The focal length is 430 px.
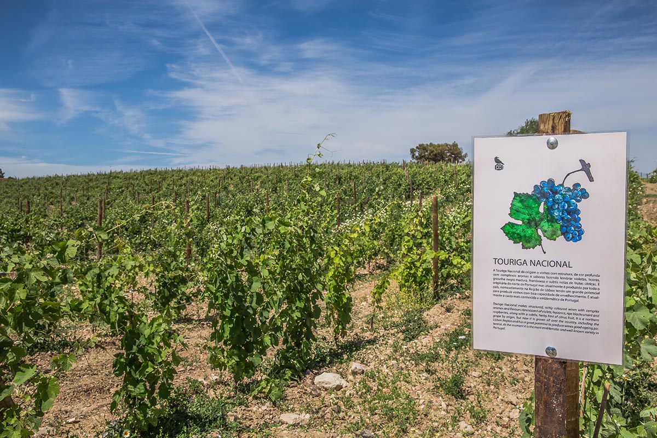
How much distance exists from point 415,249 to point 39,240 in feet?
24.1

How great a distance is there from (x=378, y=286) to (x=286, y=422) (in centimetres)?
266

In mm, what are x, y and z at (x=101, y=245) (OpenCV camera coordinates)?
(-5765, 673, 10984)

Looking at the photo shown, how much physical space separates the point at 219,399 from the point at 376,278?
547 centimetres

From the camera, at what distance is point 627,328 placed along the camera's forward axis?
2547mm

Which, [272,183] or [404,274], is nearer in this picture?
[404,274]

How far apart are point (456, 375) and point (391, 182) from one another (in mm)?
19287

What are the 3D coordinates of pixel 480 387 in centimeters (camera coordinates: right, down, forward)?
(145, 160, 412)

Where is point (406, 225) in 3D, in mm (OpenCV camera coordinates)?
(1418, 114, 7879)

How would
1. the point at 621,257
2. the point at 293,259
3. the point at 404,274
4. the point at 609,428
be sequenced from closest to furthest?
the point at 621,257 < the point at 609,428 < the point at 293,259 < the point at 404,274

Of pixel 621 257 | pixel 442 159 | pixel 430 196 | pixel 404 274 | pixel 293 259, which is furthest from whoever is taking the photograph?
pixel 442 159

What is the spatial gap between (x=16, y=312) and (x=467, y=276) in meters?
6.38

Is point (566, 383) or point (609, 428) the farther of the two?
point (609, 428)

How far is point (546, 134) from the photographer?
176 centimetres

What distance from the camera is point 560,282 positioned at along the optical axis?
1.74m

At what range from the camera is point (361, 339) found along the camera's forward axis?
564cm

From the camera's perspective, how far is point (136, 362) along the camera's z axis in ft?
10.9

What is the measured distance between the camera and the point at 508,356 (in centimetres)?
472

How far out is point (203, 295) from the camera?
413 cm

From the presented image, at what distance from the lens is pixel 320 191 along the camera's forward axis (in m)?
4.56

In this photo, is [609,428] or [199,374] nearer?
[609,428]

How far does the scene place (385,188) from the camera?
869 inches

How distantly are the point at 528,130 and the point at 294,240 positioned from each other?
134ft
